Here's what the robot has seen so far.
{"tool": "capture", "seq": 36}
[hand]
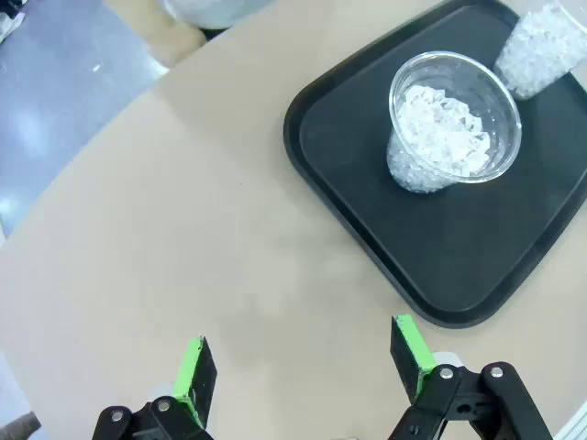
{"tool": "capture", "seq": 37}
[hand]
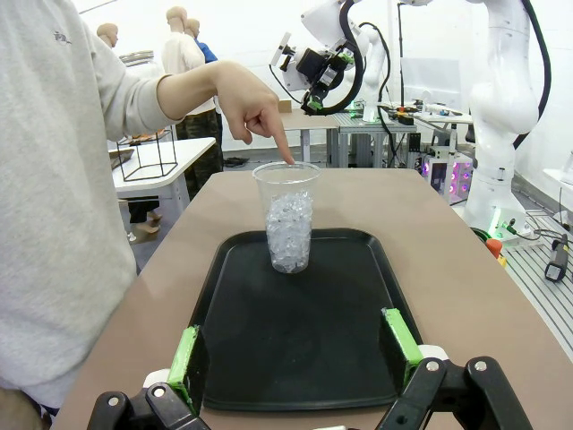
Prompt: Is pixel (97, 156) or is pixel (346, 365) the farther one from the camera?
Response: pixel (97, 156)

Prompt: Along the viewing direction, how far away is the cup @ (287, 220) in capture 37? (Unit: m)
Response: 0.426

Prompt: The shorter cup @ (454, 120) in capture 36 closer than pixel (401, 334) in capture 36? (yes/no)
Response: No

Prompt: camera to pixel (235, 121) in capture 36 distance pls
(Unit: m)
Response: 0.302

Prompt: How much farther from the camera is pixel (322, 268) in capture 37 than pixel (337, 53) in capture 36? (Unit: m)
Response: 0.180

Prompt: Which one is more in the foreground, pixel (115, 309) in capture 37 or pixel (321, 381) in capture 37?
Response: pixel (321, 381) in capture 37

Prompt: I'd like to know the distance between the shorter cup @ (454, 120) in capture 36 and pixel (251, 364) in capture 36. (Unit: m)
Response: 0.263

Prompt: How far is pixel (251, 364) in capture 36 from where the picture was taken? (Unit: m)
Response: 0.284

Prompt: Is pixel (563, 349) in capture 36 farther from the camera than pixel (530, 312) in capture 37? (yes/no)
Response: No

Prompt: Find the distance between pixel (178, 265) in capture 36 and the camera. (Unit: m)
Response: 0.295

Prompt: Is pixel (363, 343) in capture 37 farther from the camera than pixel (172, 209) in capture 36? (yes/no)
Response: Yes

